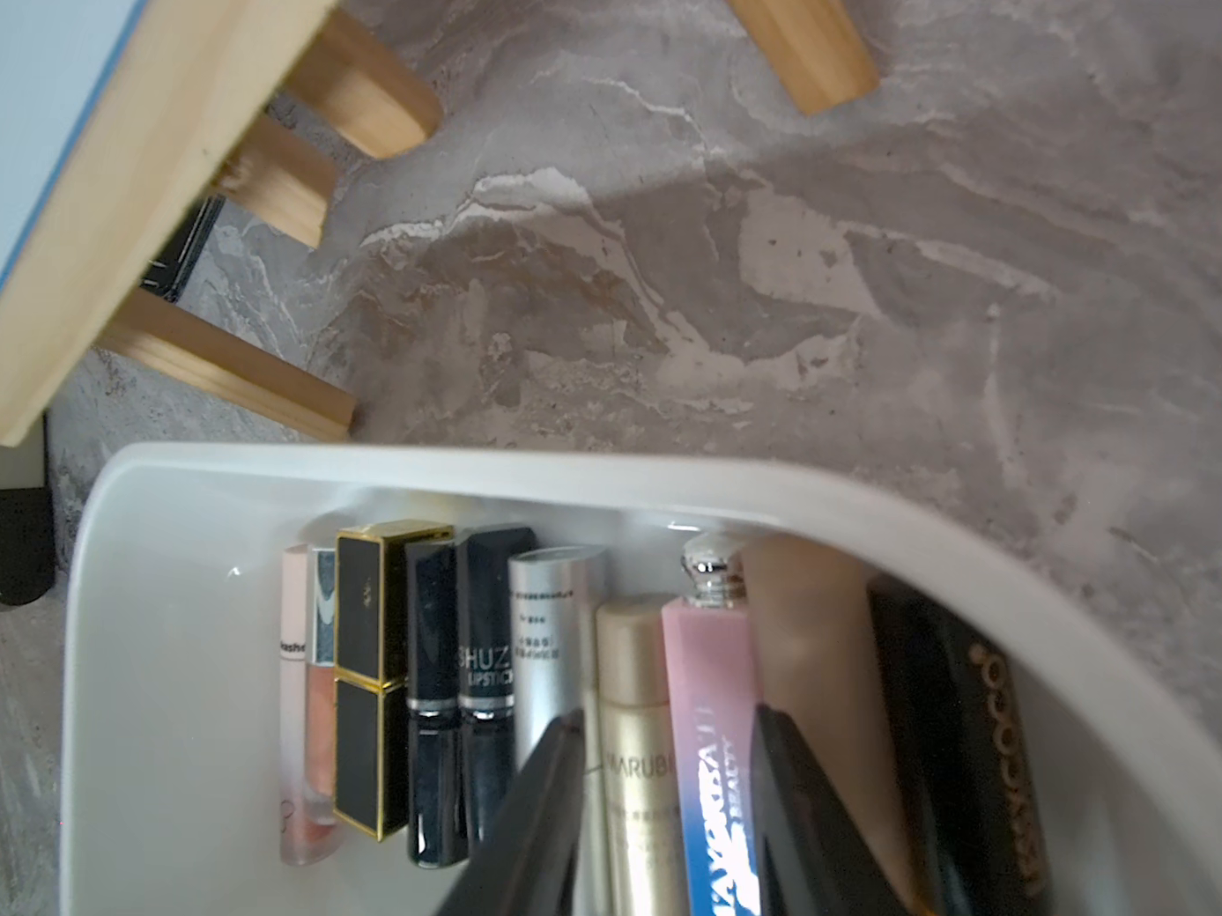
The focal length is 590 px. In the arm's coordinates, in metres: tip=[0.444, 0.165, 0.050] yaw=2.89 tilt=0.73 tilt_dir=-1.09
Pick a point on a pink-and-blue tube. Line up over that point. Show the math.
Pink-and-blue tube: at (704, 679)
Going straight down, the gripper lands at: (737, 726)
Error right in the picture ≈ -0.007 m
Error up in the picture ≈ 0.006 m
Picture right, in the arm's axes = (cos(yaw), sin(yaw)) = (cos(2.89), sin(2.89)) = (-0.969, 0.249)
Picture up, in the arm's axes = (-sin(yaw), cos(yaw)) = (-0.249, -0.969)
Move = error right × picture right + error up × picture up = -0.007 × (-0.969, 0.249) + 0.006 × (-0.249, -0.969) = (0.005, -0.008) m
New position = tip + move = (0.444, 0.165) + (0.005, -0.008) = (0.449, 0.157) m
Length of the move = √(0.005² + (-0.008)²) = 0.009 m
Lined up already (within 0.02 m)? 0.009 < 0.02, so yes
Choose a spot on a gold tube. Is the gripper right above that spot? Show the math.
Gold tube: at (637, 698)
Going straight down, the gripper lands at: (737, 726)
Error right in the picture ≈ -0.023 m
Error up in the picture ≈ -0.001 m
Picture right, in the arm's axes = (cos(yaw), sin(yaw)) = (cos(2.89), sin(2.89)) = (-0.969, 0.249)
Picture up, in the arm's axes = (-sin(yaw), cos(yaw)) = (-0.249, -0.969)
Move = error right × picture right + error up × picture up = -0.023 × (-0.969, 0.249) + (-0.001) × (-0.249, -0.969) = (0.023, -0.005) m
New position = tip + move = (0.444, 0.165) + (0.023, -0.005) = (0.467, 0.160) m
Length of the move = √(0.023² + (-0.005)²) = 0.024 m
Lined up (within 0.02 m)? 0.024 ≥ 0.02, so no
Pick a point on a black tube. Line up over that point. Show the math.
Black tube: at (969, 716)
Going straight down, the gripper lands at: (737, 726)
Error right in the picture ≈ 0.037 m
Error up in the picture ≈ 0.008 m
Picture right, in the arm's axes = (cos(yaw), sin(yaw)) = (cos(2.89), sin(2.89)) = (-0.969, 0.249)
Picture up, in the arm's axes = (-sin(yaw), cos(yaw)) = (-0.249, -0.969)
Move = error right × picture right + error up × picture up = 0.037 × (-0.969, 0.249) + 0.008 × (-0.249, -0.969) = (-0.038, 0.001) m
New position = tip + move = (0.444, 0.165) + (-0.038, 0.001) = (0.406, 0.166) m
Length of the move = √((-0.038)² + 0.001²) = 0.038 m
Lined up already (within 0.02 m)? 0.038 ≥ 0.02, so no
